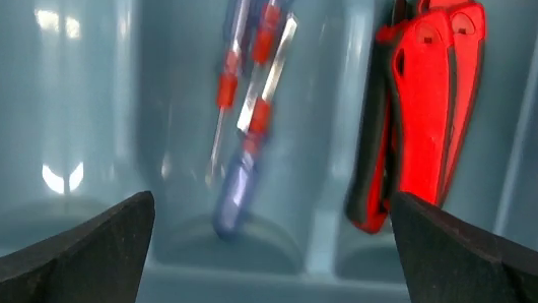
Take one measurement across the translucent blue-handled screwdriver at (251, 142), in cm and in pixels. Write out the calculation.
Actual span ≈ 16.5 cm
Edges: (223, 237), (290, 14)
Apparent span = √((290 − 223)² + (237 − 14)²) = 233 px
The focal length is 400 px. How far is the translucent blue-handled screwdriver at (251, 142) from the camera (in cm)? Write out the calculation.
Distance = focal length × actual span ÷ apparent span = 400 × 16.5 ÷ 233 = 28.3 cm
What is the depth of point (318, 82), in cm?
26.0
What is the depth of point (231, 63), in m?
0.27
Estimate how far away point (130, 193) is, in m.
0.25
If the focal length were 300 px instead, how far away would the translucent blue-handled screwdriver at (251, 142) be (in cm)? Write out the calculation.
Distance = focal length × actual span ÷ apparent span = 300 × 16.5 ÷ 233 = 21.2 cm
